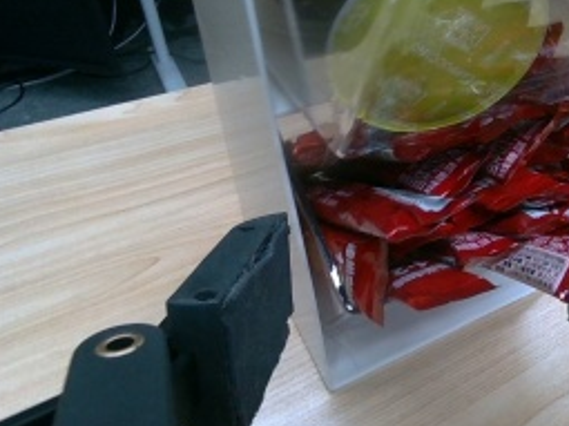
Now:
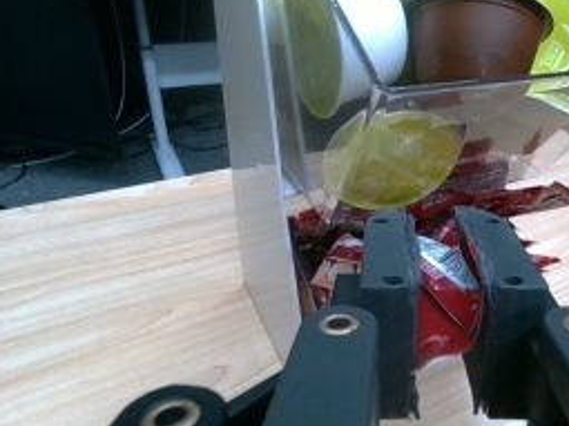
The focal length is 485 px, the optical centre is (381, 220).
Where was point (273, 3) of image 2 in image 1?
out of view
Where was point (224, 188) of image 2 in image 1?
[217, 105]
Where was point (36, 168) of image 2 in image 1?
[35, 89]
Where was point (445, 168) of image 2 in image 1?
[519, 63]
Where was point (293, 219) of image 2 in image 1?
[290, 146]
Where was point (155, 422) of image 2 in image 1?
on the gripper
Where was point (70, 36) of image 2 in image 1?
out of view
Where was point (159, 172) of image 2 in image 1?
[162, 88]
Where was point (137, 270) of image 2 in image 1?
[117, 210]
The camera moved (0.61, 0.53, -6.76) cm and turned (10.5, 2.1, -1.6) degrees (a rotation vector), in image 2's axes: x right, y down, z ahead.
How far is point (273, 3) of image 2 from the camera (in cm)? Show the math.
In image 1: out of view, so can't triangulate
Depth ≈ 18.7 cm
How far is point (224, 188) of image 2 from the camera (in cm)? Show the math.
In image 1: (217, 105)
Lens distortion: small
With the camera's turn undone = (217, 105) rotated by (-10.5, -2.1, 1.6) degrees = (204, 190)
Shift in x = 204 − 224 = -20 px
Pixels from centre = 204 − 381 = -177 px
Depth = (focal length × move right − pixels from centre × move ahead) / shift = (485 × 0.61 − (-177) × (-6.76)) / (-20) = (295.85 − 1196.52) / (-20) = -900.67 / (-20) = 45.0 cm
